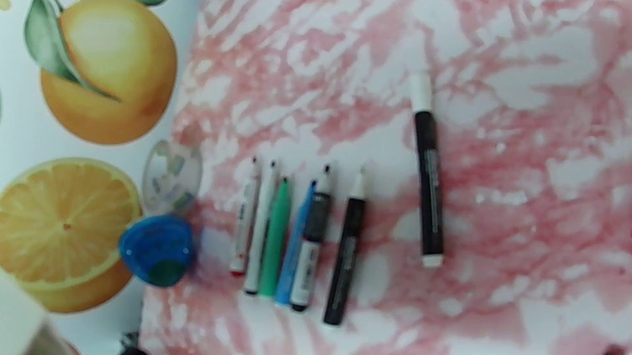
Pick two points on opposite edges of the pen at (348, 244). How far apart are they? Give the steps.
Physical span ≈ 12.8 cm
Edges: (332, 325), (364, 171)
Apparent span = √((364 − 332)² + (325 − 171)²) = 157 px
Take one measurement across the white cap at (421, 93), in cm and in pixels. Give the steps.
Physical span ≈ 2.9 cm
Edges: (420, 73), (423, 111)
Apparent span = √((423 − 420)² + (111 − 73)²) = 38 px
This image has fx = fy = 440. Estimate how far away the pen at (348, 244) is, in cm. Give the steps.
Depth = focal length × physical span ÷ apparent span = 440 × 12.8 ÷ 157 = 35.9 cm
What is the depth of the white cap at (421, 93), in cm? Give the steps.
Depth = focal length × physical span ÷ apparent span = 440 × 2.9 ÷ 38 = 33.6 cm
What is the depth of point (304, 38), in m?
0.462
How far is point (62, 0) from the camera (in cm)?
64.5
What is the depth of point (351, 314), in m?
0.337
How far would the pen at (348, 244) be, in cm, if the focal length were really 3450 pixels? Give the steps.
Depth = focal length × physical span ÷ apparent span = 3450 × 12.8 ÷ 157 = 281.3 cm
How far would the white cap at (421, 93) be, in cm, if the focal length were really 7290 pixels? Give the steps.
Depth = focal length × physical span ÷ apparent span = 7290 × 2.9 ÷ 38 = 556.3 cm
